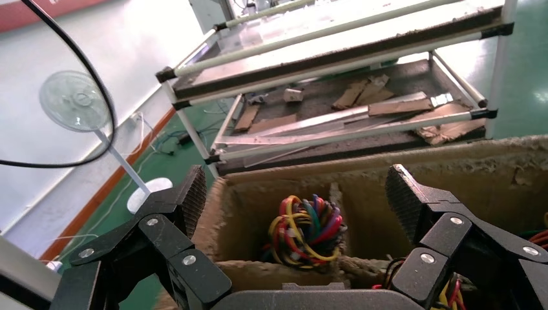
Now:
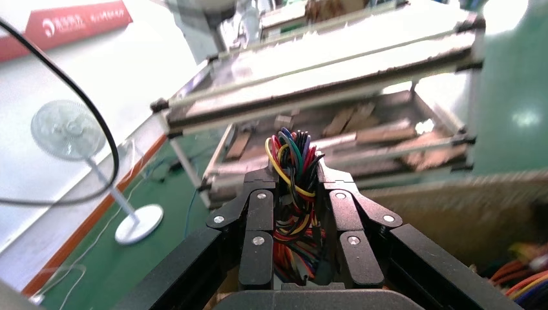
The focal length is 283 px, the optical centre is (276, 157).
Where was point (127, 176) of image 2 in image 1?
[137, 149]
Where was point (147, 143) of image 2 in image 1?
[157, 116]
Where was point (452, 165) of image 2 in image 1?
[469, 138]
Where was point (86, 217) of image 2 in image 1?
[99, 188]
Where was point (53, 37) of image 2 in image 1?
[57, 4]
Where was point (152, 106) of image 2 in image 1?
[158, 75]
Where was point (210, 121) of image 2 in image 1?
[218, 91]
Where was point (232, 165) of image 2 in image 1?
[240, 137]
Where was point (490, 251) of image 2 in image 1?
[519, 221]
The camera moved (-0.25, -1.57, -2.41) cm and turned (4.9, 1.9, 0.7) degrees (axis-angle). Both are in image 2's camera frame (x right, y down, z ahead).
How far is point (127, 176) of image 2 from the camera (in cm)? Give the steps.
Match in image 1: (137, 149)
Lens distortion: small
With the camera's turn undone = (137, 149) rotated by (-4.9, -1.9, -0.7) degrees = (125, 175)
Parallax in x = 125 - 127 = -2 px, too small to triangulate
Depth ≈ 262.8 cm
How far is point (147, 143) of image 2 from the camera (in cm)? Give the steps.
Match in image 1: (157, 116)
Lens distortion: small
With the camera's turn undone = (157, 116) rotated by (-4.9, -1.9, -0.7) degrees = (147, 142)
Parallax in y = 142 - 143 = -1 px, too small to triangulate
Depth ≈ 289.6 cm
